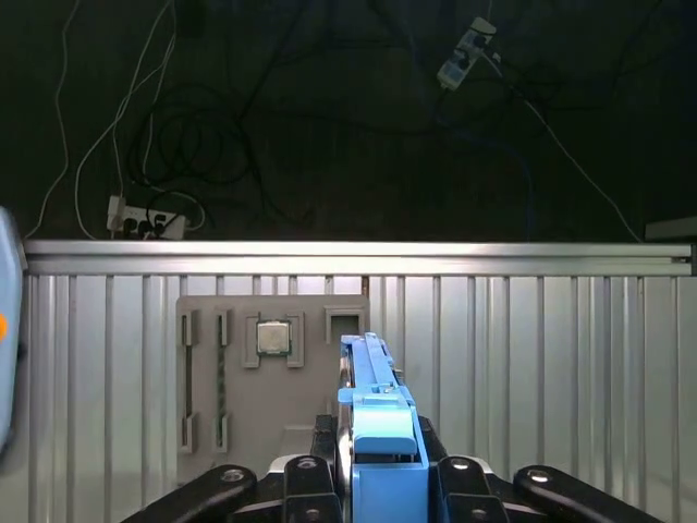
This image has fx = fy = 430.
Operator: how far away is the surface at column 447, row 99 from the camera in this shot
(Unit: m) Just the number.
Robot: 1.32
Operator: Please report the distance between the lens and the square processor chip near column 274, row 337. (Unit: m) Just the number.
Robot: 0.45
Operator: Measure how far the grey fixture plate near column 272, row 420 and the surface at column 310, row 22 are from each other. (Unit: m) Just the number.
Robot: 1.23
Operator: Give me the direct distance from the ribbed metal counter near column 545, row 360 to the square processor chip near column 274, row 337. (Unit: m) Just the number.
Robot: 0.30
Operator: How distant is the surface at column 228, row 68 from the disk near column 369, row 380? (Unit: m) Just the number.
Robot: 1.36
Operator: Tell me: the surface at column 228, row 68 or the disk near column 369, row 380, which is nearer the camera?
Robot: disk near column 369, row 380
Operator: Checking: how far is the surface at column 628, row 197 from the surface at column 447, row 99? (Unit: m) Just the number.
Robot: 0.66
